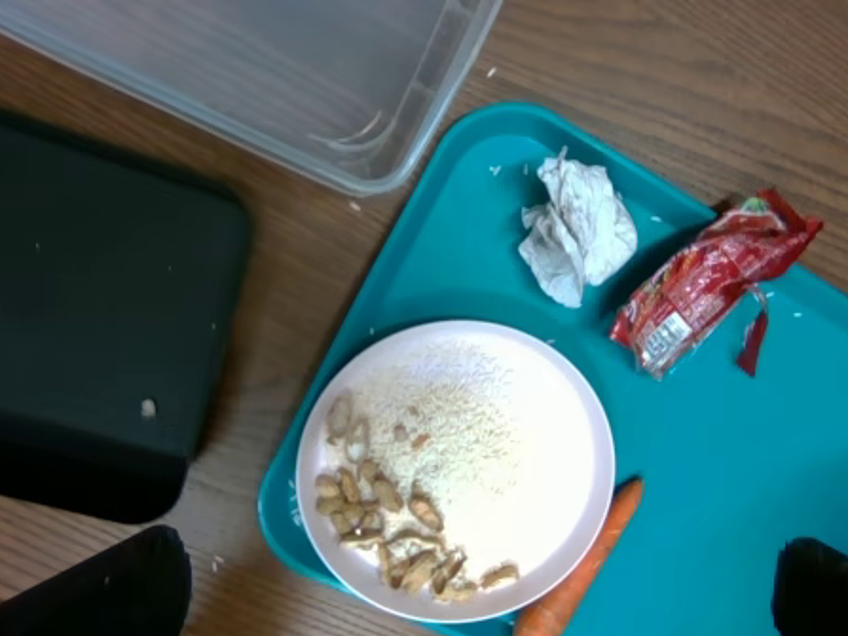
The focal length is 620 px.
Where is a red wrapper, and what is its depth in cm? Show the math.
Position in the image: (744, 249)
Opposite edges: (669, 370), (782, 199)
Apparent size = √((782 - 669)² + (370 - 199)²) = 205 px
Physical size ≈ 11.5 cm
Distance from the camera = focal length × physical size / apparent size = 620 × 11.5 / 205 = 34.8 cm
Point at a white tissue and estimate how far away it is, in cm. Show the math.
Position in the image: (581, 243)
Opposite edges: (528, 264), (612, 187)
Apparent size = √((612 - 528)² + (264 - 187)²) = 114 px
Physical size ≈ 6.0 cm
Distance from the camera = focal length × physical size / apparent size = 620 × 6.0 / 114 = 32.6 cm
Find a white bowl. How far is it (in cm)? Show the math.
Position in the image: (554, 397)
Opposite edges: (296, 471), (613, 471)
Apparent size = 613 - 296 = 317 px
Physical size ≈ 18.6 cm
Distance from the camera = focal length × physical size / apparent size = 620 × 18.6 / 317 = 36.4 cm
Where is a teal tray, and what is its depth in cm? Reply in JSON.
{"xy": [767, 454], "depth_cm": 40.4}
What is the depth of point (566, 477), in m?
0.379
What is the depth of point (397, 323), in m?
0.358
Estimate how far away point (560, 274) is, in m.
0.338
